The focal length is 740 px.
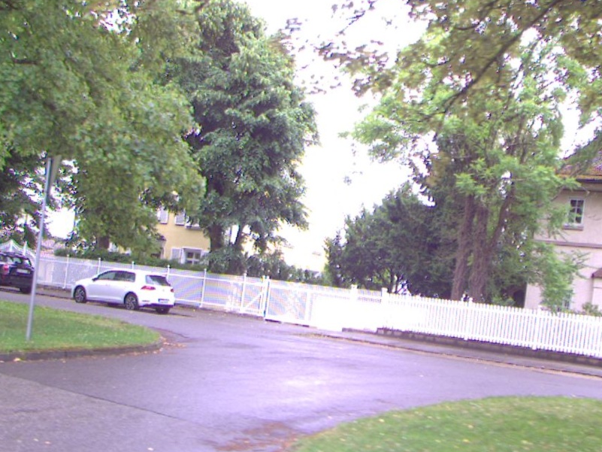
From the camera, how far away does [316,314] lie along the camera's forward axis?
94.6ft

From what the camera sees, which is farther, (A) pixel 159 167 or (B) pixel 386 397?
(A) pixel 159 167

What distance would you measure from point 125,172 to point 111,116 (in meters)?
0.96

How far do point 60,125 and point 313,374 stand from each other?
267 inches

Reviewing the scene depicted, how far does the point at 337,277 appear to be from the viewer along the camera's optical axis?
4173 cm

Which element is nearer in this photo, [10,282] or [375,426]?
[375,426]

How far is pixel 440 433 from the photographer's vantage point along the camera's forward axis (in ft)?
25.9

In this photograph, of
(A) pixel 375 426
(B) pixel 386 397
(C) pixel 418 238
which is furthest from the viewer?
(C) pixel 418 238

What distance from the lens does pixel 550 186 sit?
1014 inches

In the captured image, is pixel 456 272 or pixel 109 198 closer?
pixel 109 198

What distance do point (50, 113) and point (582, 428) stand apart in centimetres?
1108

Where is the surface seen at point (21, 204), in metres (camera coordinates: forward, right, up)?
(40.65, -14.63, 0.98)

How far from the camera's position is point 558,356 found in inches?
908

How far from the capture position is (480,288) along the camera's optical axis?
86.0 ft

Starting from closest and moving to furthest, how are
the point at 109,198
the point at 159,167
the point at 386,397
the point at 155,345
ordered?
the point at 386,397 → the point at 159,167 → the point at 155,345 → the point at 109,198

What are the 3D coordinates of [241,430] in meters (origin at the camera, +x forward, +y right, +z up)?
(7.88, -0.63, -2.13)

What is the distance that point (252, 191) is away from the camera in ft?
99.1

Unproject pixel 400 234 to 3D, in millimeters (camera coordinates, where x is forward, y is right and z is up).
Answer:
(31554, 4264, -354)

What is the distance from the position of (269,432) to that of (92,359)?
565cm

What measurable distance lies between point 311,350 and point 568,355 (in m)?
10.1

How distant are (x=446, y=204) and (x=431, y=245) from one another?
3.01 meters

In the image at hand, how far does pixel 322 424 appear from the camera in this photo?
8.55m

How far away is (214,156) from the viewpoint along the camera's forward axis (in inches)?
1206
